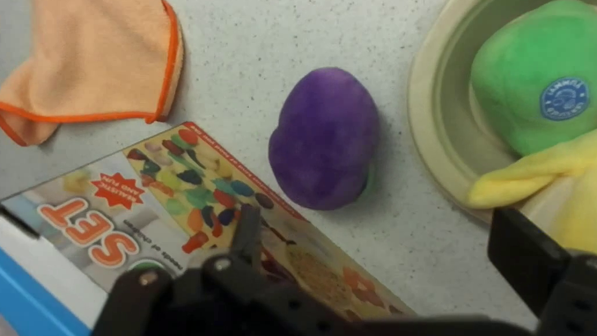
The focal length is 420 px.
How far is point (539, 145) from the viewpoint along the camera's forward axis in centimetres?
21.0

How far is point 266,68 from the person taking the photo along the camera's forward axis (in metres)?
0.292

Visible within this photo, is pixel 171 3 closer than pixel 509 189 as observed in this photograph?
No

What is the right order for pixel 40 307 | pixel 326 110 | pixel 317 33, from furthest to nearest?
pixel 317 33
pixel 326 110
pixel 40 307

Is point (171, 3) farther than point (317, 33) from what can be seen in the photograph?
Yes

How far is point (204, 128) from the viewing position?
32.2cm

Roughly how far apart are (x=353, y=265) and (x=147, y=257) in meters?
0.158

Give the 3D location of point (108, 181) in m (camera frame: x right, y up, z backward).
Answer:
(-0.103, -0.007, -0.227)

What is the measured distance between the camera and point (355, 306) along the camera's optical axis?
26.6 cm

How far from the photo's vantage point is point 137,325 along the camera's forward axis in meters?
0.091

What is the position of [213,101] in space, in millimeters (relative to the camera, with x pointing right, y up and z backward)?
(-63, 50, -313)

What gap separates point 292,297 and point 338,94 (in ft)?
0.523

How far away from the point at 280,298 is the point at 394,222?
21.7cm

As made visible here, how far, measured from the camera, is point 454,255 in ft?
0.959

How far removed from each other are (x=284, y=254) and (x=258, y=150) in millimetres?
85

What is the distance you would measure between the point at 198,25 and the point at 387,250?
0.685 ft

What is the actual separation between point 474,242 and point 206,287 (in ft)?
0.739

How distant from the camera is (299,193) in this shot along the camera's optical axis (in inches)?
10.08

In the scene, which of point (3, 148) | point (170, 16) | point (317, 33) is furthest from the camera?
point (3, 148)

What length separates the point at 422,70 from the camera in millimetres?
228

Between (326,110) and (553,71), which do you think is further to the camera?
(326,110)

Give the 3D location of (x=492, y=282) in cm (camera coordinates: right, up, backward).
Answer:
(13.1, -7.8, -29.0)

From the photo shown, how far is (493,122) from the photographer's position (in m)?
0.229
